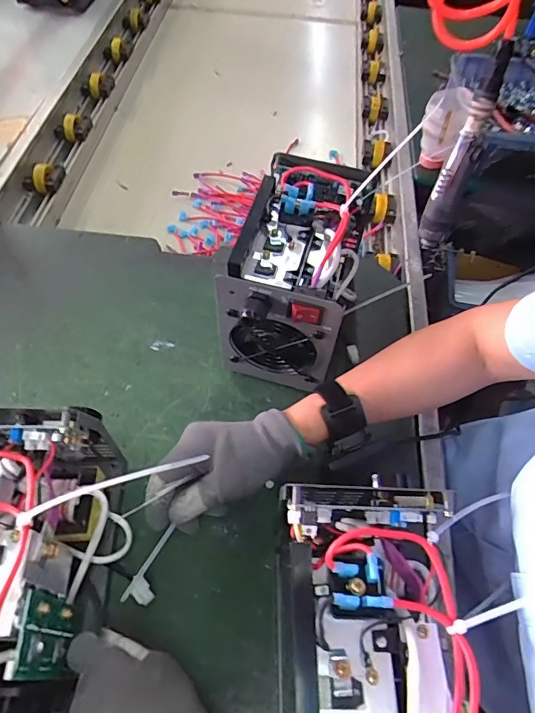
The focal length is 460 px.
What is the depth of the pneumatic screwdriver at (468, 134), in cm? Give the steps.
Edges: (503, 41), (424, 250)
True span across the line of sight ~ 27.0 cm
Apparent span = sqrt((503 - 424)**2 + (250 - 41)**2) = 223 px
Distance = focal length * true span / apparent span = 460 * 27.0 / 223 = 55.7 cm
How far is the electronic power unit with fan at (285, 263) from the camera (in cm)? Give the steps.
Edges: (318, 161), (258, 379)
True span across the line of sight ~ 24.4 cm
Apparent span = sqrt((318 - 258)**2 + (379 - 161)**2) = 226 px
Distance = focal length * true span / apparent span = 460 * 24.4 / 226 = 49.7 cm
